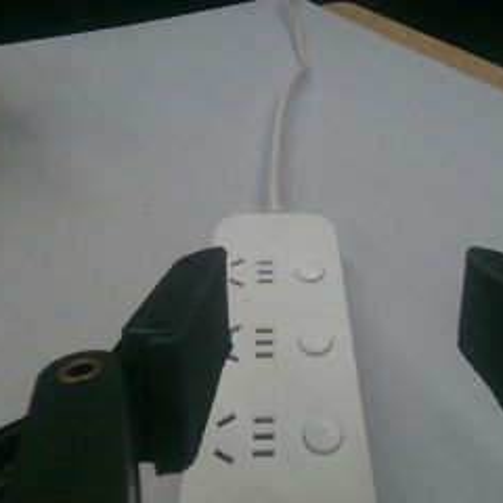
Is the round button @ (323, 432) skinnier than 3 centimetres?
yes

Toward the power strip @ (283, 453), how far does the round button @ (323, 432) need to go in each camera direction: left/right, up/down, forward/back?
left 1.5 centimetres / down 0.6 centimetres / back 0.5 centimetres

